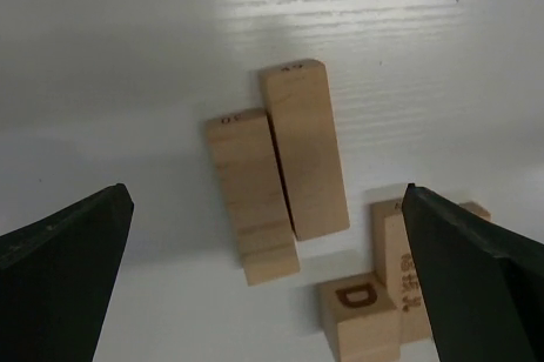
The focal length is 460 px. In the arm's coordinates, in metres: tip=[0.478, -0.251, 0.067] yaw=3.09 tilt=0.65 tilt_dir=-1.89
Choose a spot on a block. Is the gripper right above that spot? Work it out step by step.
Block: at (295, 88)
Spot straight below the gripper: (248, 159)
Offset right in the image ~ 0.019 m
Offset up in the image ~ 0.028 m
Image right, in the arm's axes = (cos(yaw), sin(yaw)) = (cos(3.09), sin(3.09)) = (-0.999, 0.052)
Image up, in the arm's axes = (-sin(yaw), cos(yaw)) = (-0.052, -0.999)
Move = offset right * image right + offset up * image up = 0.019 * (-0.999, 0.052) + 0.028 * (-0.052, -0.999) = (-0.020, -0.027) m
Target = tip + move = (0.478, -0.251) + (-0.020, -0.027) = (0.458, -0.278) m
Distance to move = sqrt((-0.020)**2 + (-0.027)**2) = 0.034 m
Lined up (within 0.02 m)? 0.034 >= 0.02, so no
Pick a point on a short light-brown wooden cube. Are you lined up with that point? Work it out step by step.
Short light-brown wooden cube: at (360, 315)
Spot straight below the gripper: (248, 159)
Offset right in the image ~ 0.046 m
Offset up in the image ~ -0.072 m
Image right, in the arm's axes = (cos(yaw), sin(yaw)) = (cos(3.09), sin(3.09)) = (-0.999, 0.052)
Image up, in the arm's axes = (-sin(yaw), cos(yaw)) = (-0.052, -0.999)
Move = offset right * image right + offset up * image up = 0.046 * (-0.999, 0.052) + (-0.072) * (-0.052, -0.999) = (-0.042, 0.074) m
Target = tip + move = (0.478, -0.251) + (-0.042, 0.074) = (0.436, -0.177) m
Distance to move = sqrt((-0.042)**2 + 0.074**2) = 0.085 m
Lined up (within 0.02 m)? 0.085 >= 0.02, so no
